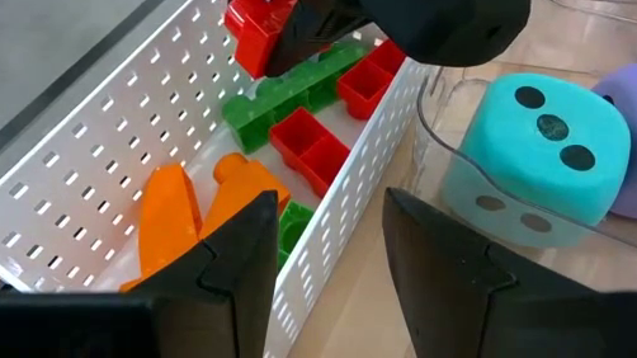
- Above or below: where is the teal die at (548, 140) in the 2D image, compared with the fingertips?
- above
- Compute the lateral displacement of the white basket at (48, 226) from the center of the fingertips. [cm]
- 14.6 centimetres to the left
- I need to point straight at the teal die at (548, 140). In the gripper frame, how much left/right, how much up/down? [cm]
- 12.9 centimetres to the right, 2.5 centimetres down
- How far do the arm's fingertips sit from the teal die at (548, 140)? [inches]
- 6.9 inches
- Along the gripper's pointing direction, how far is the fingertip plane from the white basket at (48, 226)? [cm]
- 9.5 centimetres
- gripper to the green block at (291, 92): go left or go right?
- left
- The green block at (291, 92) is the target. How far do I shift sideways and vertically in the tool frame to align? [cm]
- 1.5 centimetres to the left, 2.4 centimetres down
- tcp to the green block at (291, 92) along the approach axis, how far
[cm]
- 21.6 centimetres
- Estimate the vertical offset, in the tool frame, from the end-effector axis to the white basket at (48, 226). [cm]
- 6.9 centimetres down
